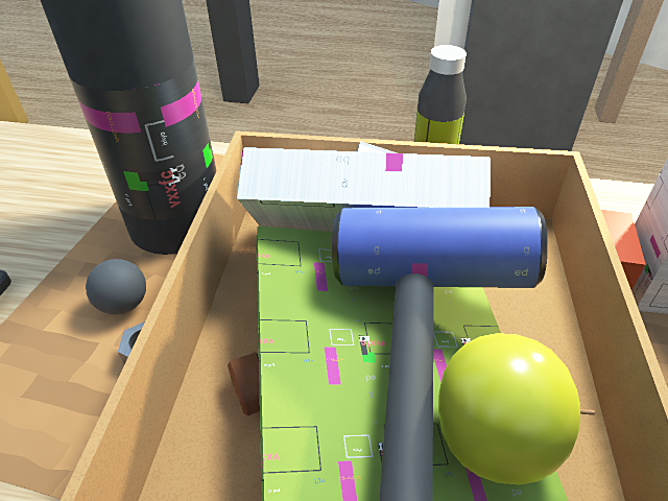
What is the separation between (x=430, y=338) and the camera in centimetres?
30.7

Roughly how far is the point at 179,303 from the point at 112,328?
91 millimetres

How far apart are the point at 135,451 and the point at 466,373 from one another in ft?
0.634

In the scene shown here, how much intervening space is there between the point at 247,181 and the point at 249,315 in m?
0.108

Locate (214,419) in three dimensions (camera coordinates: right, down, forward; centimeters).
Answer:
(-7.9, 11.2, 35.8)

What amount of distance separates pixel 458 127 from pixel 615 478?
30.9cm

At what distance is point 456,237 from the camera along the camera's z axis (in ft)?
1.077

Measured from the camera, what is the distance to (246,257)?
46.7 centimetres

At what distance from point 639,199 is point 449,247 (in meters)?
0.308

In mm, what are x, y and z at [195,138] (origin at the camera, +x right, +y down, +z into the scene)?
(-108, -88, 422)

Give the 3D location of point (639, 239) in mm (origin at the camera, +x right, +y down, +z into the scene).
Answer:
(247, -9, 423)

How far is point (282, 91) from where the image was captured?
7.571ft

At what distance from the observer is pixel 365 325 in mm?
355

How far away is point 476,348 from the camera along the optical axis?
0.277m

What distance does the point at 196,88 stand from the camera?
41.1cm

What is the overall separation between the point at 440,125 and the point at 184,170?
0.227 m

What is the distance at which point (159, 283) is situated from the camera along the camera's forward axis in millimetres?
451

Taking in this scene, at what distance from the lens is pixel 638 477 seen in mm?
299
